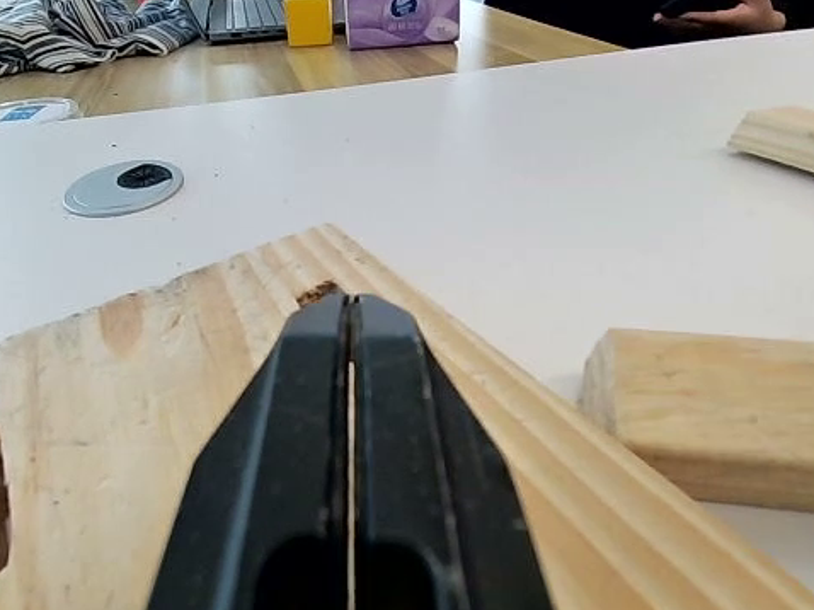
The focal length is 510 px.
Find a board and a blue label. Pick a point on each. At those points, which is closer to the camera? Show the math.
Board: pixel (751, 421), depth ≈ 11.3 cm
Blue label: pixel (33, 109), depth ≈ 41.2 cm
Comparison: 11.3 < 41.2
Closer to the camera: board
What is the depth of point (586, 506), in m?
0.096
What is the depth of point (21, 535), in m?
0.097
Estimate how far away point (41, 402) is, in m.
0.117
